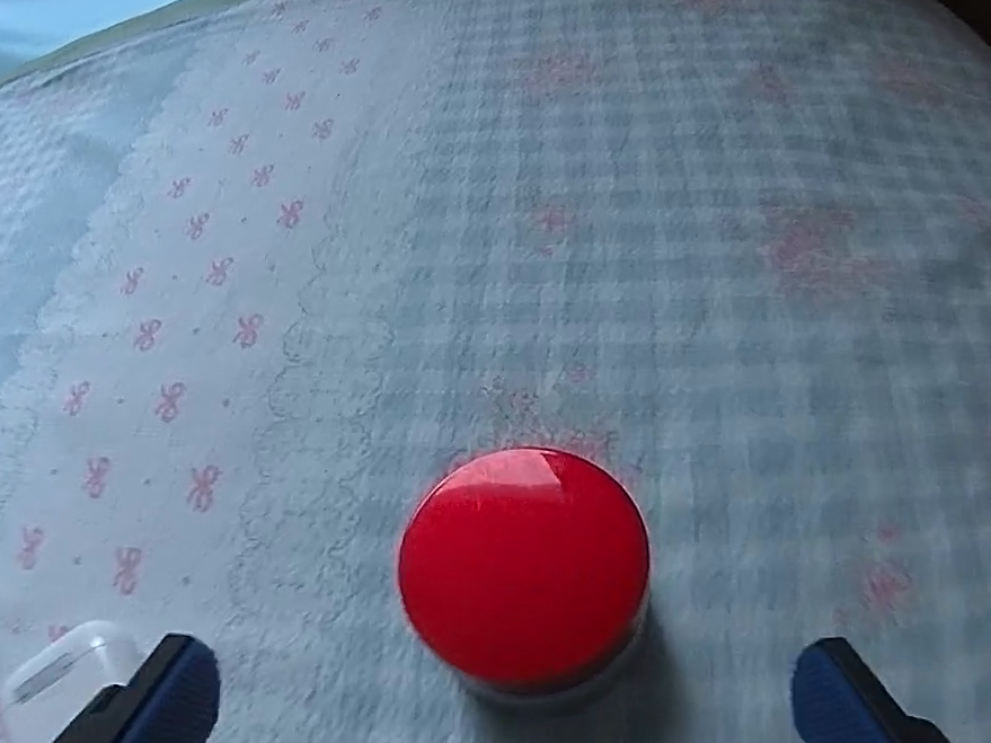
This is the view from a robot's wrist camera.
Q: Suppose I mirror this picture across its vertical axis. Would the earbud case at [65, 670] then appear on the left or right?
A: right
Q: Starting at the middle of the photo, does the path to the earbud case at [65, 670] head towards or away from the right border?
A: away from
